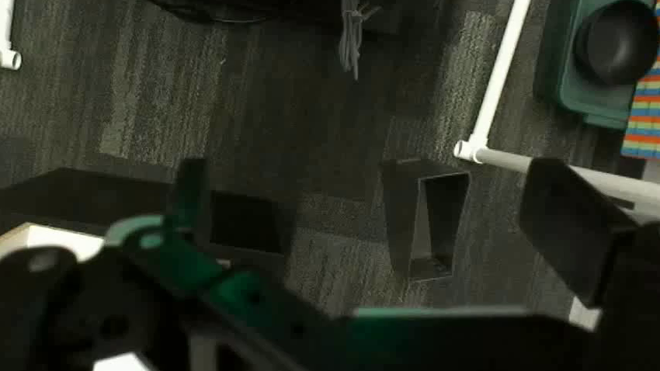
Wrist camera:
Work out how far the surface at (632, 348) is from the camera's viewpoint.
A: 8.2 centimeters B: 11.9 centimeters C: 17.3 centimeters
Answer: A
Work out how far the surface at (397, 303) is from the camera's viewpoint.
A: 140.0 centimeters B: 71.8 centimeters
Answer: A
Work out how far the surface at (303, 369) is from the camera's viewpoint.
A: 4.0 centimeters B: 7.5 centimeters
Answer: B
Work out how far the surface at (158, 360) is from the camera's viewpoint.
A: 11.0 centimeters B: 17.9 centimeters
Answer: A
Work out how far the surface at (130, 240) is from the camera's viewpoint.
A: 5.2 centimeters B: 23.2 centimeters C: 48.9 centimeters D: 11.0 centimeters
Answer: D
